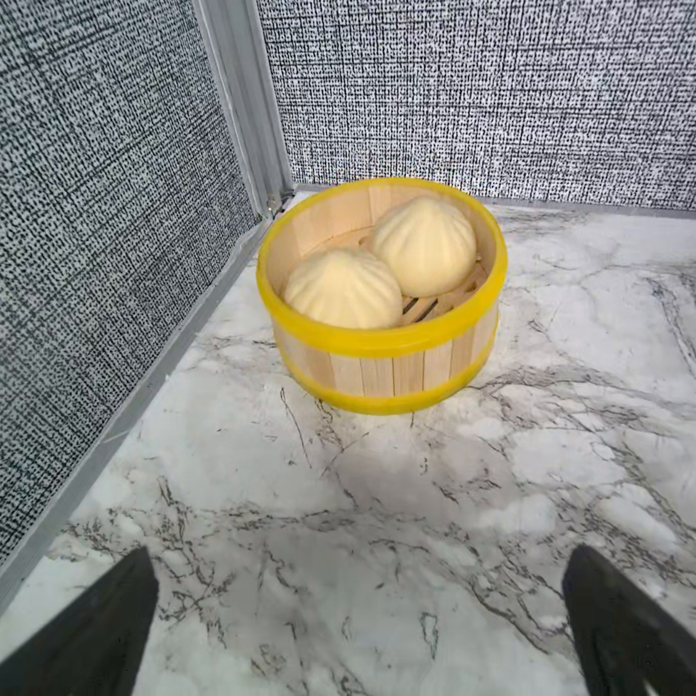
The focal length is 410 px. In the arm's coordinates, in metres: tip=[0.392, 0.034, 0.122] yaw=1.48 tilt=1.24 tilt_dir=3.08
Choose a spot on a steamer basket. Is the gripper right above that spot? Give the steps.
Steamer basket: at (372, 370)
Where the gripper would land: (373, 659)
Gap right in the picture ≈ 0.006 m
Gap up in the picture ≈ 0.116 m
Picture right, in the arm's axes = (cos(yaw), sin(yaw)) = (cos(1.48), sin(1.48)) = (0.091, 0.996)
Picture up, in the arm's axes = (-sin(yaw), cos(yaw)) = (-0.996, 0.091)
Move = gap right * picture right + gap up * picture up = 0.006 * (0.091, 0.996) + 0.116 * (-0.996, 0.091) = (-0.115, 0.017) m
Goal = tip + move = (0.392, 0.034) + (-0.115, 0.017) = (0.277, 0.051) m
Distance to move = sqrt((-0.115)^2 + 0.017^2) = 0.116 m
Lined up (within 0.02 m)? 0.116 >= 0.02, so no
